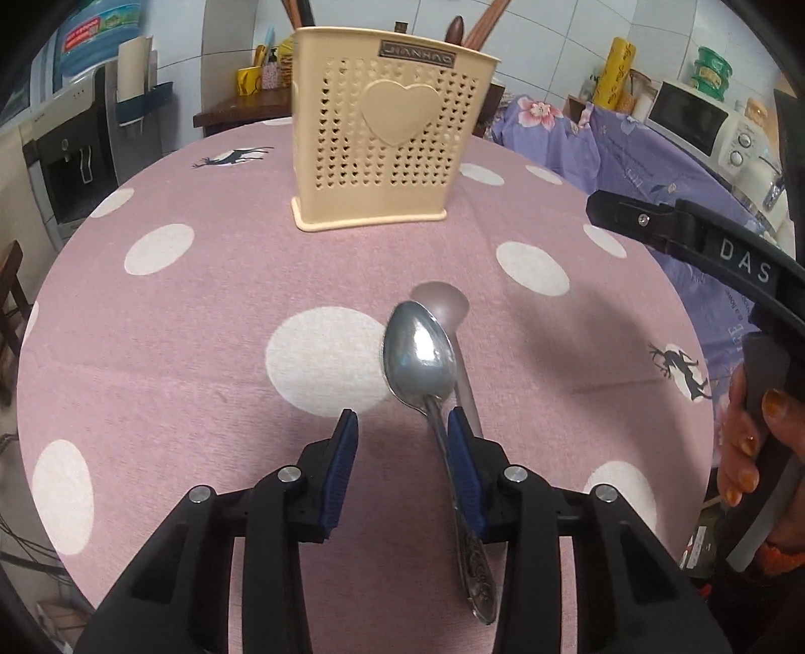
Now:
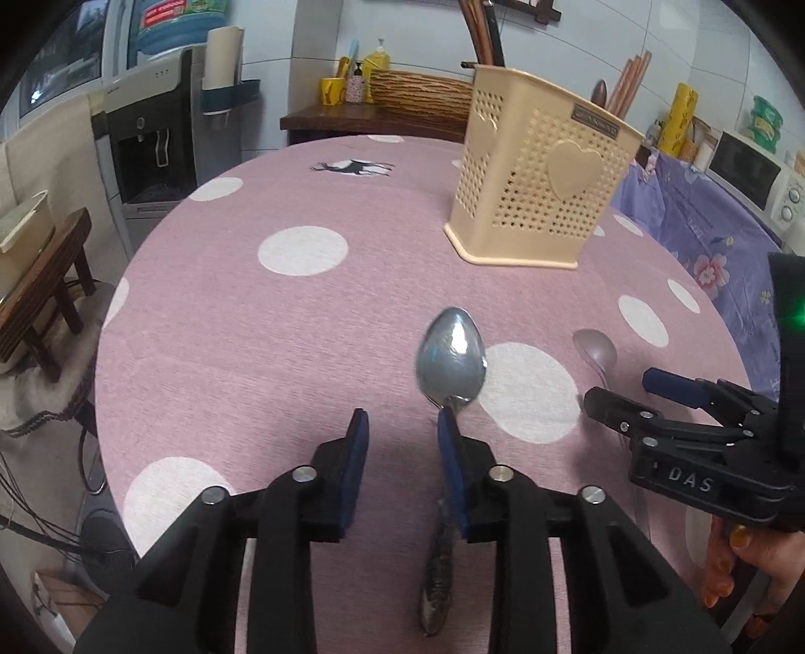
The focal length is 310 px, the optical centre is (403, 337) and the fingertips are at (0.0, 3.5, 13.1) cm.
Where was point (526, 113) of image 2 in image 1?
[319, 65]
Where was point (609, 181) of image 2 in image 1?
[457, 116]
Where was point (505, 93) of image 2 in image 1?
[298, 51]
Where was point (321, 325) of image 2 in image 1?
[153, 317]
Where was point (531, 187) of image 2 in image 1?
[350, 139]
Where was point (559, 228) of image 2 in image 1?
[403, 177]
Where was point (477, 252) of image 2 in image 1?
[311, 219]
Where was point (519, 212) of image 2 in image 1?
[346, 169]
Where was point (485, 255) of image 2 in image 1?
[321, 220]
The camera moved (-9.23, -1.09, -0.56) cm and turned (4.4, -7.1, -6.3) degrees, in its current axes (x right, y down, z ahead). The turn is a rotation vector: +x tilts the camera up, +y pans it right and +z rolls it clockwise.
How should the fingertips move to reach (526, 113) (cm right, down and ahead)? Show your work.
In image 1: (319, 65)
Lens distortion: too large to triangulate
Depth ~ 14.4 cm
Right of the camera ~ 7.7 cm
Down from the camera ~ -14.0 cm
From the fingertips = (right, down, depth) - fingertips = (7.7, -14.0, 14.4) - (0.0, 3.5, 13.1) = (7.7, -17.5, 1.3) cm
Is that point where the fingertips would close? no
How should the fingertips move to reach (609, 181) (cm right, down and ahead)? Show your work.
In image 1: (457, 116)
Lens distortion: too large to triangulate
Depth ~ 19.0 cm
Right of the camera ~ 17.1 cm
Down from the camera ~ -12.9 cm
From the fingertips = (right, down, depth) - fingertips = (17.1, -12.9, 19.0) - (0.0, 3.5, 13.1) = (17.1, -16.4, 5.9) cm
Is that point where the fingertips would close? no
